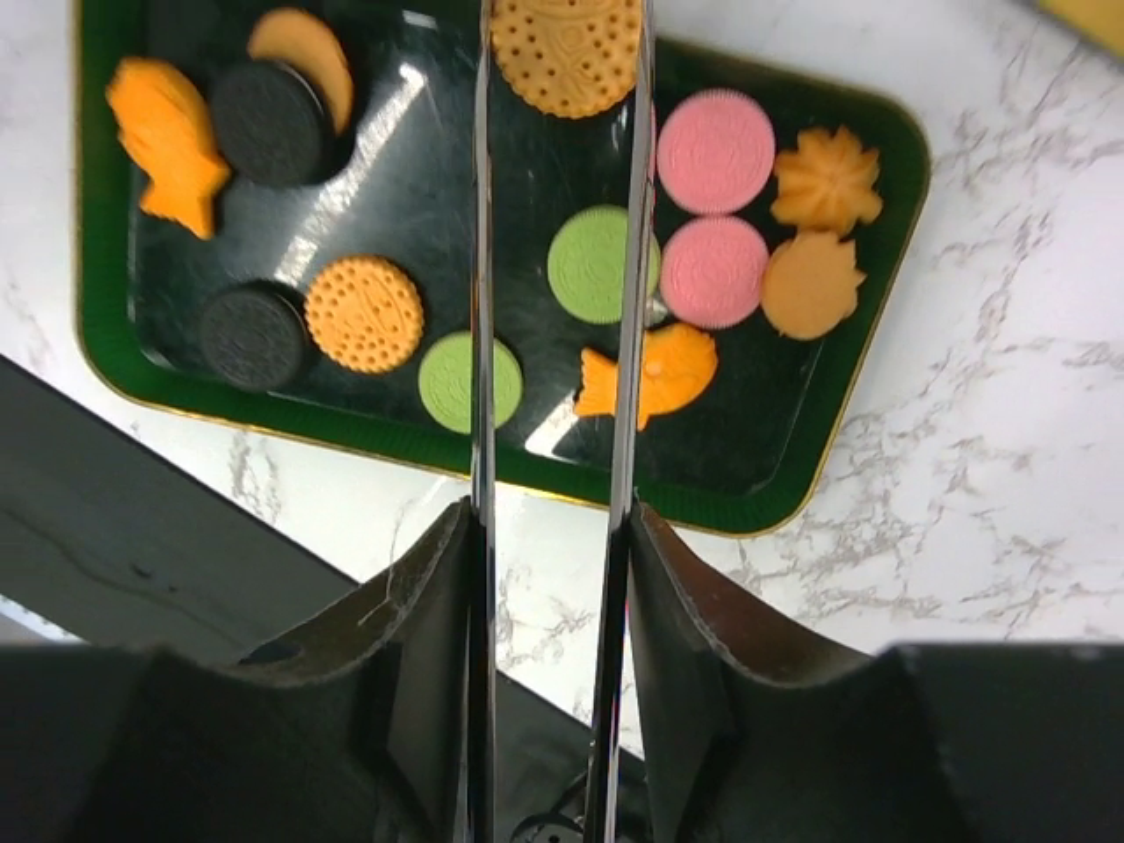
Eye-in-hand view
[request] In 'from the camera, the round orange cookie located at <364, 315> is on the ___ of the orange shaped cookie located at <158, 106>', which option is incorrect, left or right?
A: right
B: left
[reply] B
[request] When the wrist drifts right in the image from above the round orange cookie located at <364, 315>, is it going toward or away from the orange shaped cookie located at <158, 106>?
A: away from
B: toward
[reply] A
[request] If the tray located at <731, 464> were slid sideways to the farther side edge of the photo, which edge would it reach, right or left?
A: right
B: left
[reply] B
